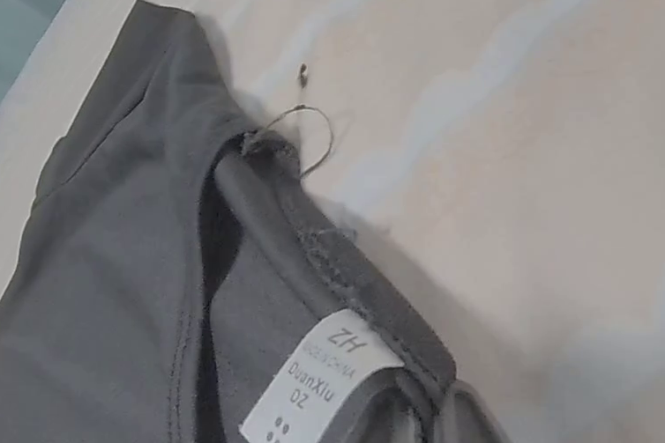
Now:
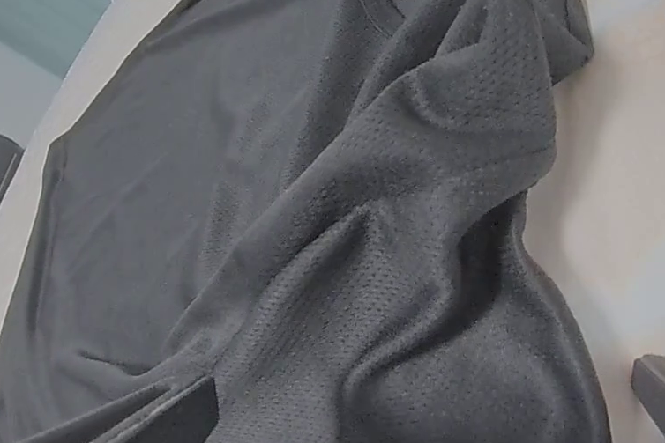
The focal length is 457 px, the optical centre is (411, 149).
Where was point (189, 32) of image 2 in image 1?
[23, 380]
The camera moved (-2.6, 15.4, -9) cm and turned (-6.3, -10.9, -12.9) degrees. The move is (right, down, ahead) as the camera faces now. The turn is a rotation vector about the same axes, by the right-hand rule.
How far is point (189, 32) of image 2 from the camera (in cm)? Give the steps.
Match in image 1: (23, 380)
Lens distortion: too large to triangulate
Estimated depth ≈ 33.8 cm
